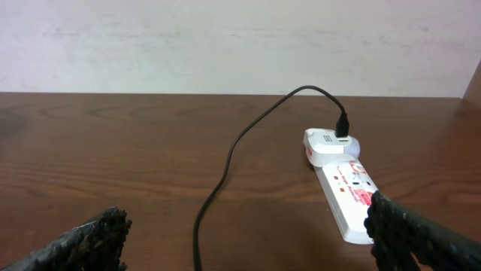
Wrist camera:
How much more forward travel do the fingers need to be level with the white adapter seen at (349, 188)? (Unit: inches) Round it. 7 inches
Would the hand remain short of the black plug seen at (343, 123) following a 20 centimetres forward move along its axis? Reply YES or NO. YES
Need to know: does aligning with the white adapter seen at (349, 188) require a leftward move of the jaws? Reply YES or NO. NO
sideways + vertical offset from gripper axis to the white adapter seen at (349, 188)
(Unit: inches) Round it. right by 5 inches and down by 5 inches
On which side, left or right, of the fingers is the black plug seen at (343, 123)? right
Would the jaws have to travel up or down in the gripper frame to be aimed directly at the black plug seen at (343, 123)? down
